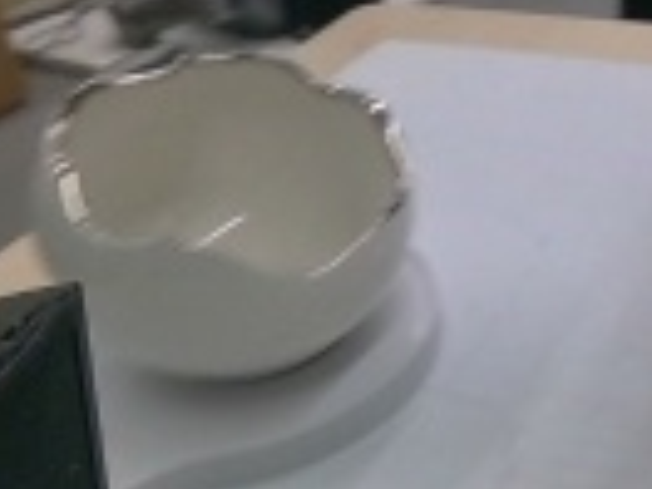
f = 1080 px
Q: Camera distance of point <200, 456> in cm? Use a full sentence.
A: The camera sees point <200, 456> at a depth of 37.4 centimeters.
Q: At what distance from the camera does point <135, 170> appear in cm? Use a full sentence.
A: In camera coordinates, point <135, 170> has a depth of 41.9 centimeters.
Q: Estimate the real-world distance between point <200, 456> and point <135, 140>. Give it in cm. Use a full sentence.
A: From point <200, 456> to point <135, 140> it is 12.1 centimeters.
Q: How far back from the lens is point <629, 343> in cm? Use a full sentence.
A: The camera sees point <629, 343> at a depth of 41.1 centimeters.
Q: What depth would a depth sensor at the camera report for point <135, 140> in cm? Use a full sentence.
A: As far as I can tell, point <135, 140> is 41.5 centimeters from the camera.
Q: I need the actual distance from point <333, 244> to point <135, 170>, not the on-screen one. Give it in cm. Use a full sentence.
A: As the crow flies, point <333, 244> to point <135, 170> is 7.9 centimeters.
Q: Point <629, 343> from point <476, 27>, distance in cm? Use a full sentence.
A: Point <476, 27> lies at a distance from point <629, 343> of about 40.5 centimeters.
